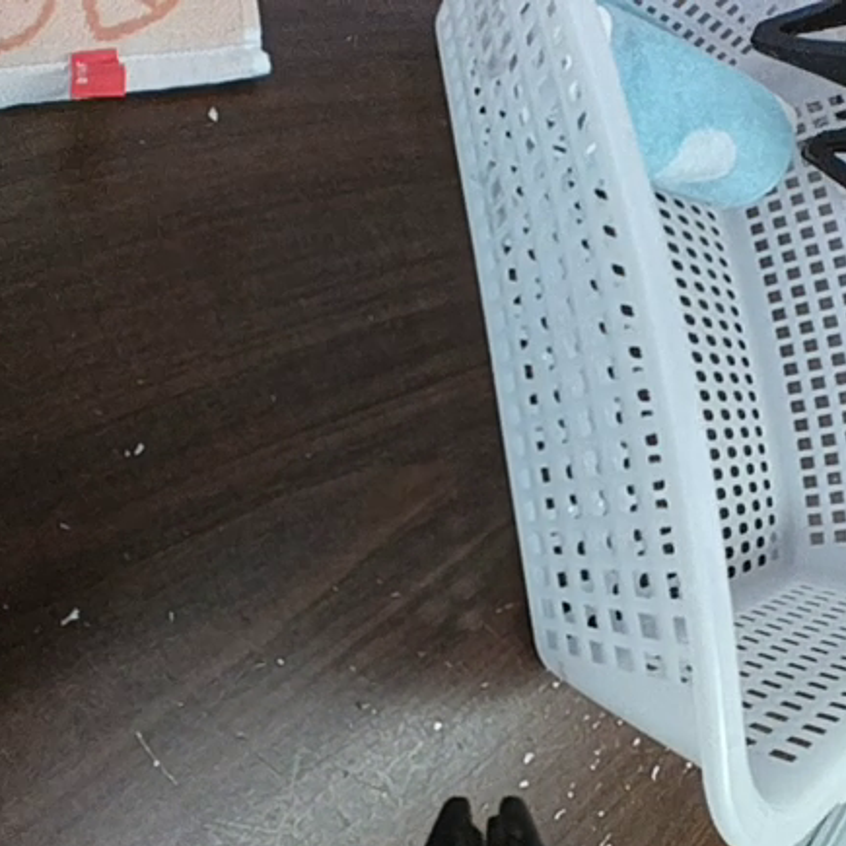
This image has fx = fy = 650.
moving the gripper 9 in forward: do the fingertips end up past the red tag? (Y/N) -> Y
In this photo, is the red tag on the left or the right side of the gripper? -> left
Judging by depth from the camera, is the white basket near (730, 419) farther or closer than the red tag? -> farther
